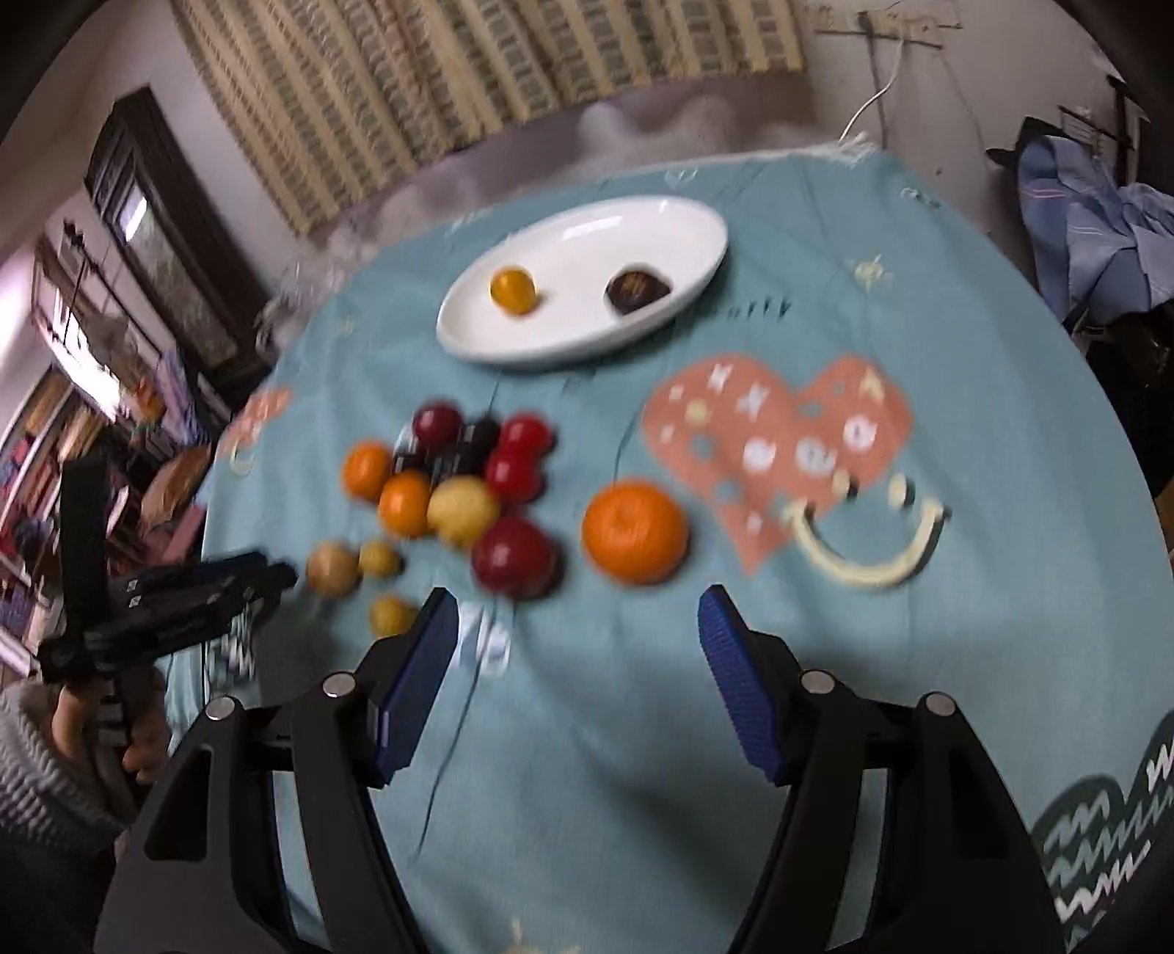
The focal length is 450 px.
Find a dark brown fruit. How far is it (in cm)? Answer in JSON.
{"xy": [635, 290], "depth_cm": 29.5}
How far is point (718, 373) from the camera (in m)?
0.260
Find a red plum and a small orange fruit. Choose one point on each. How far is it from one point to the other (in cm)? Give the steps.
Red plum: pixel (514, 558), depth ~ 19.5 cm
Small orange fruit: pixel (512, 290), depth ~ 35.3 cm
Difference in the image plane ~ 19.5 cm
Depth difference = 35.3 - 19.5 = 15.8 cm
Total distance = sqrt(difference in the image plane**2 + depth difference**2) = sqrt(19.5**2 + 15.8**2) = 25.1 cm
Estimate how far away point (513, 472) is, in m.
0.242
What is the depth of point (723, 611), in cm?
9.8
